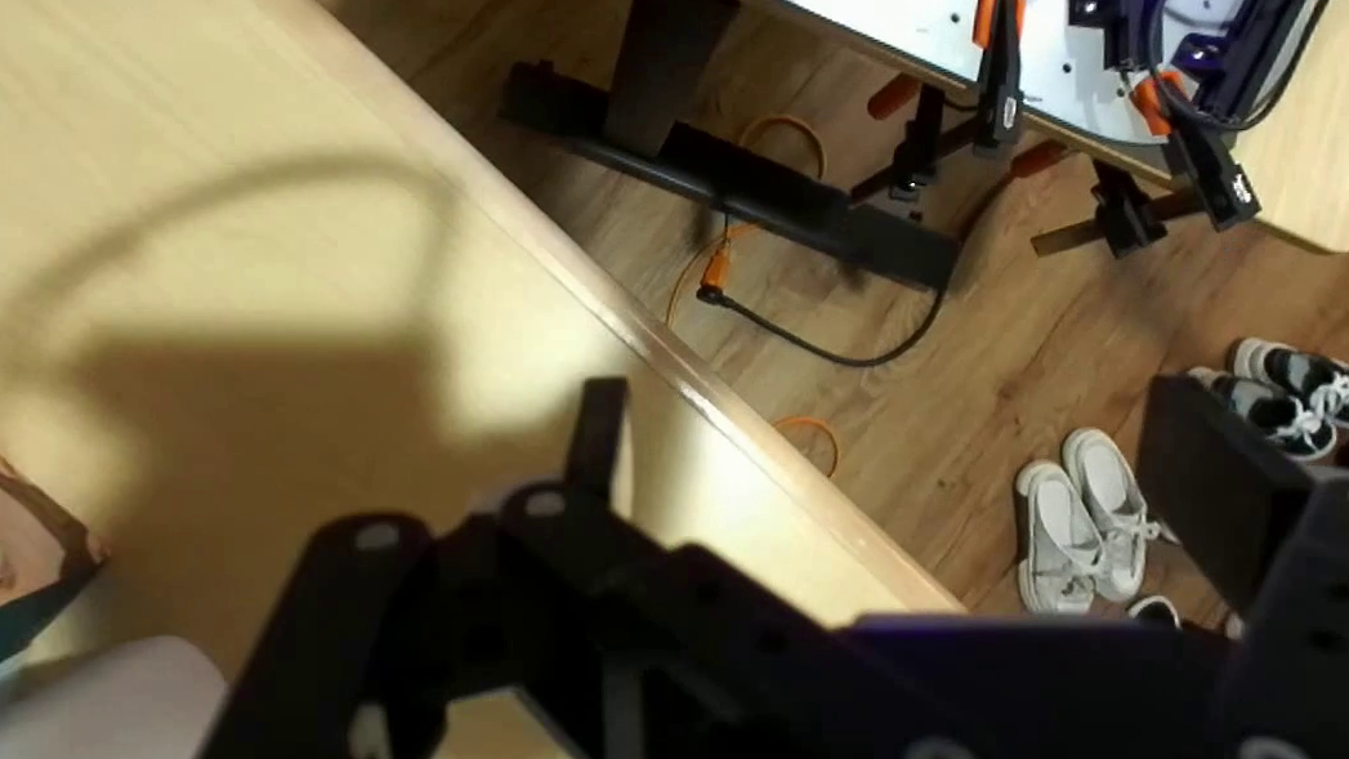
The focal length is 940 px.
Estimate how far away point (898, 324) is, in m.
1.381
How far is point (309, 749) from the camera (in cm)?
7.8
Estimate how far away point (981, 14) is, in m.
0.580
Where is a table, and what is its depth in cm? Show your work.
Pixel: (76, 48)
Endpoints: (27, 657), (488, 162)
Apparent span = √((488 - 27)² + (657 - 162)²) = 676 px
Actual span ≈ 35.6 cm
Depth = focal length · actual span / apparent span = 940 · 35.6 / 676 = 49.5 cm
